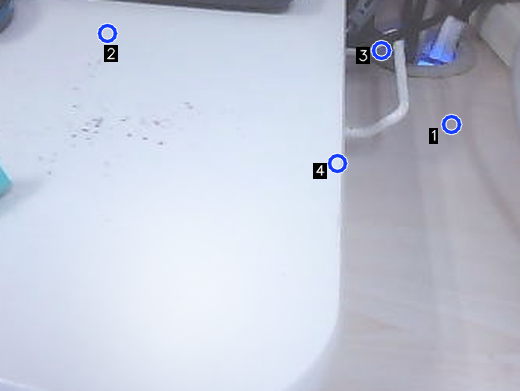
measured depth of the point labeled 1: 0.397 metres
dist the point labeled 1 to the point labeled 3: 0.074 metres
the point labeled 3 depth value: 0.440 metres
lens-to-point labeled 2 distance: 0.332 metres
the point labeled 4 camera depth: 0.267 metres
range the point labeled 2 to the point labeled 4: 0.137 metres
